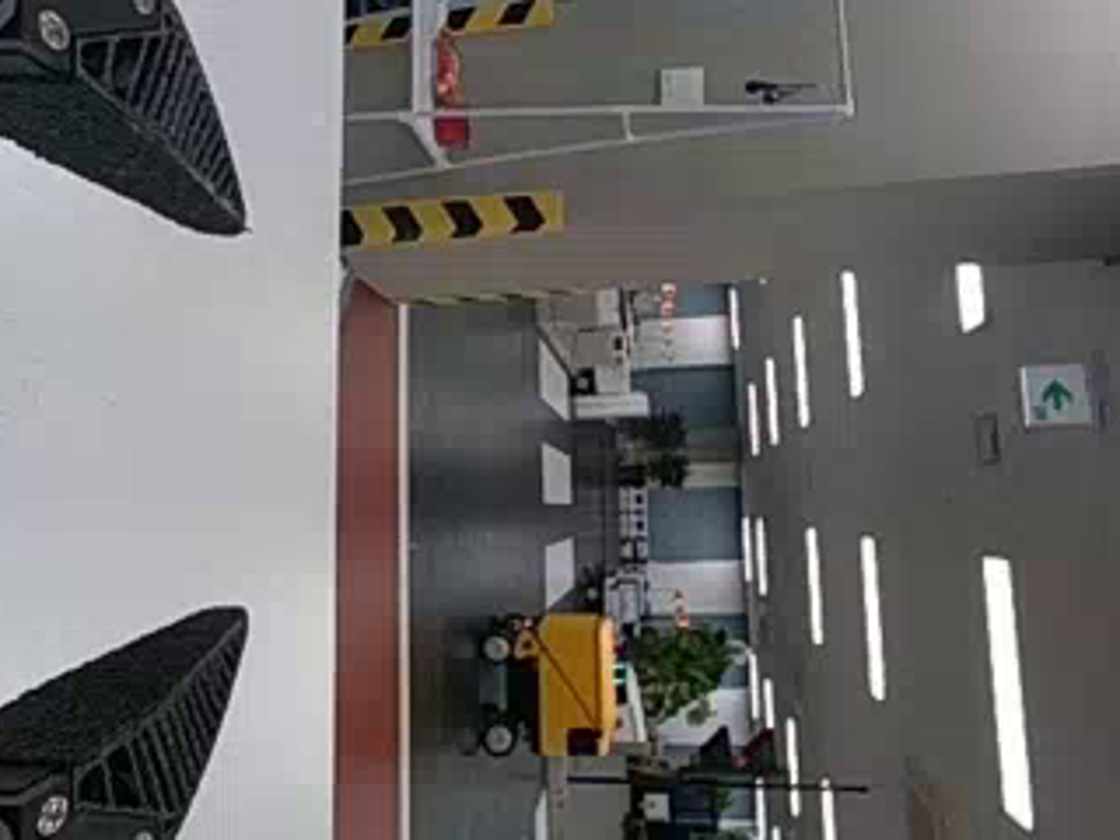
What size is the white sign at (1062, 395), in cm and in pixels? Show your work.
Actual size: about 23.6 cm
Opposite edges: (1023, 395), (1090, 395)
Size in pixels = 1090 - 1023 = 67 px
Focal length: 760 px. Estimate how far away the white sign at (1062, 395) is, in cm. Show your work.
Distance from the camera = focal length * actual size / size in pixels = 760 * 23.6 / 67 = 267.7 cm
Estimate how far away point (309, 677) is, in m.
0.54
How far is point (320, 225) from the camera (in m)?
0.59
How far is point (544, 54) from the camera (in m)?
2.31
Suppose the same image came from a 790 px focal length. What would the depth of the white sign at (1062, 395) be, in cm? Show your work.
Distance from the camera = focal length * actual size / size in pixels = 790 * 23.6 / 67 = 278.3 cm
